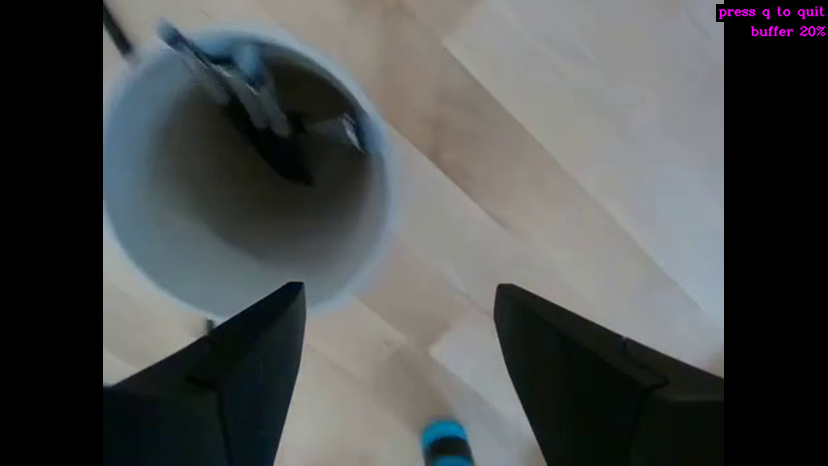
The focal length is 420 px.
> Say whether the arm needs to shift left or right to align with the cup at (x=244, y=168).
left
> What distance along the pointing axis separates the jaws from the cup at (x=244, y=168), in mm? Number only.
108
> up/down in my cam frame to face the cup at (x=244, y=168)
up
